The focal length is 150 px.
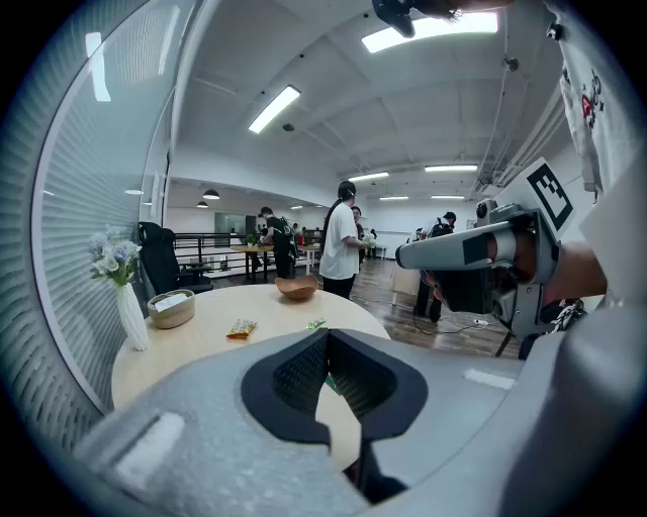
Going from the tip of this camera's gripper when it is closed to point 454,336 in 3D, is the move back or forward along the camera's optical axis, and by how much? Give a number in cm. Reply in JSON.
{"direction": "forward", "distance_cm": 134.5}

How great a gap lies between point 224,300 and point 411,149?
15.988 feet

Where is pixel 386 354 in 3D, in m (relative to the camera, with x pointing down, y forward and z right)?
(0.052, 0.068, 0.032)

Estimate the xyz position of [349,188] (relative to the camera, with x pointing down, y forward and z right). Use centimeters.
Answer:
(-66.7, 142.2, 23.8)

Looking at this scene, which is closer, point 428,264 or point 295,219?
point 428,264

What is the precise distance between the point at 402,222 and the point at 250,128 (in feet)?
19.04

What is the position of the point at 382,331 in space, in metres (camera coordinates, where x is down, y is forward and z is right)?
(0.296, 0.537, 0.223)

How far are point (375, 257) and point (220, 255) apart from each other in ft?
17.61

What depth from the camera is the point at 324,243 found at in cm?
144.5

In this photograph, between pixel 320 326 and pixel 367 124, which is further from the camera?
pixel 367 124

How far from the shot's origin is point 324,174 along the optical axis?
15.207 ft

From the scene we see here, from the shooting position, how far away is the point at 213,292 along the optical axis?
30.09 inches

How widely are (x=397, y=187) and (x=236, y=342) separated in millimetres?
6707

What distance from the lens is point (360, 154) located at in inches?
151.24

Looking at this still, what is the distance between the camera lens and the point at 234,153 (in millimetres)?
2658

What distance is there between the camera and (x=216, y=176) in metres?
2.57

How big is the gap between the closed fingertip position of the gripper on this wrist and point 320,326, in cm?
51.6

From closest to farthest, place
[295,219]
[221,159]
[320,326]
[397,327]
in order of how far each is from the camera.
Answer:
[320,326]
[397,327]
[221,159]
[295,219]

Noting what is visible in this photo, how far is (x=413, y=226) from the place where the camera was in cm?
556.0

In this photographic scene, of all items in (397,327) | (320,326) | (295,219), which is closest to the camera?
(320,326)

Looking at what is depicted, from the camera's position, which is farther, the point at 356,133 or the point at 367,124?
the point at 356,133

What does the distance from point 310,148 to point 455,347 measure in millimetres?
4865

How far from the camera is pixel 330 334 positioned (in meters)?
0.10

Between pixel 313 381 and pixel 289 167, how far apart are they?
4488 millimetres

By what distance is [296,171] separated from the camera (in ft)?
12.82

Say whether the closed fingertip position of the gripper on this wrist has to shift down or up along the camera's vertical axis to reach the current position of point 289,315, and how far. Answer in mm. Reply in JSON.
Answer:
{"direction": "down", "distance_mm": 208}

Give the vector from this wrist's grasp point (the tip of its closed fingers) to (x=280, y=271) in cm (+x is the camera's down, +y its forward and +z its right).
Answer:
(24.5, 277.9, -87.3)
